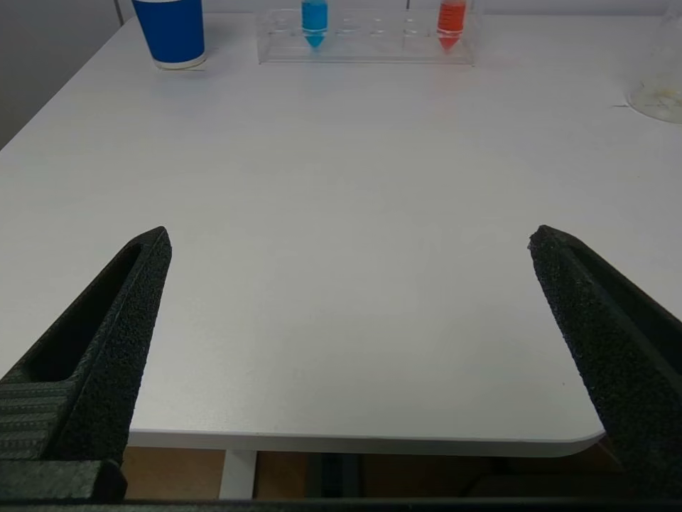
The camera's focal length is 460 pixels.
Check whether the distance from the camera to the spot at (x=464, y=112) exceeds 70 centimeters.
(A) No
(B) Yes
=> (A) No
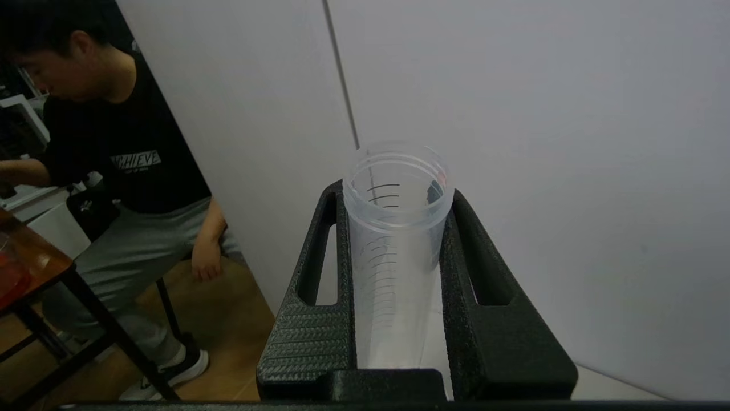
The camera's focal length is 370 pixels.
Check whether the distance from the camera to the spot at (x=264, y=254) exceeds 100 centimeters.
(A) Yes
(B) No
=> (B) No
